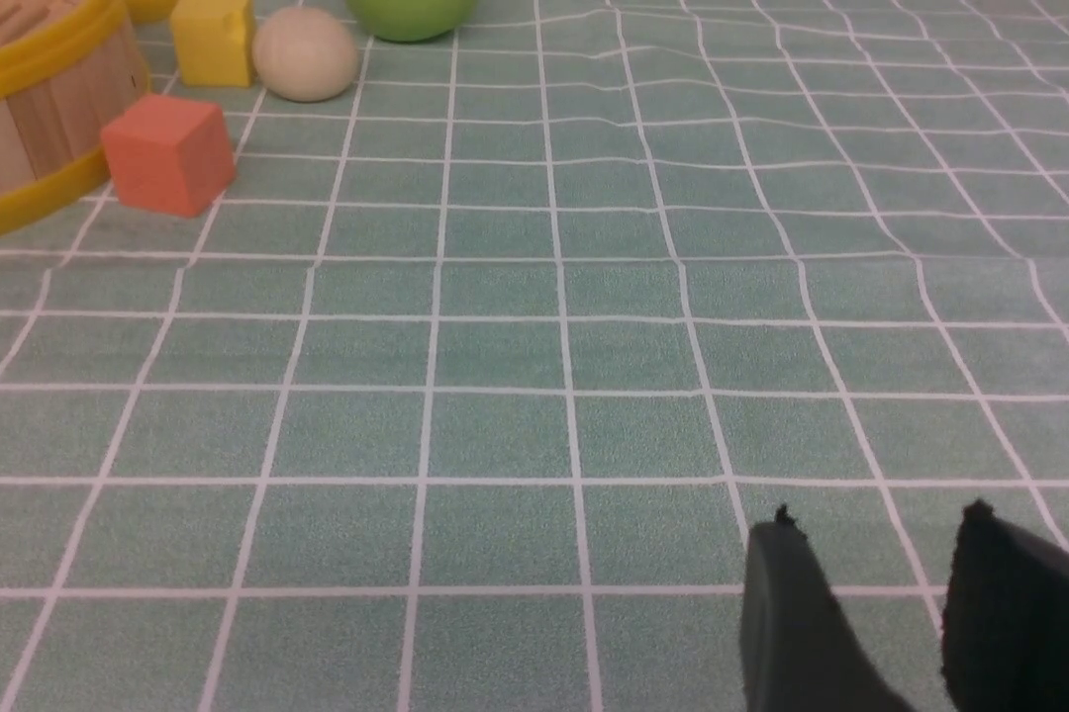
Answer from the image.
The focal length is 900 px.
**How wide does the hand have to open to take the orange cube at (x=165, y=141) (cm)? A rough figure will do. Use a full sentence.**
The breadth of the orange cube at (x=165, y=141) is about 5 cm.

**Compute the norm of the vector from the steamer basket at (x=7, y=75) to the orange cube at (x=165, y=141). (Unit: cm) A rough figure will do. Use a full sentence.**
In the real scene, the steamer basket at (x=7, y=75) and the orange cube at (x=165, y=141) are separated by 6 cm, point to point.

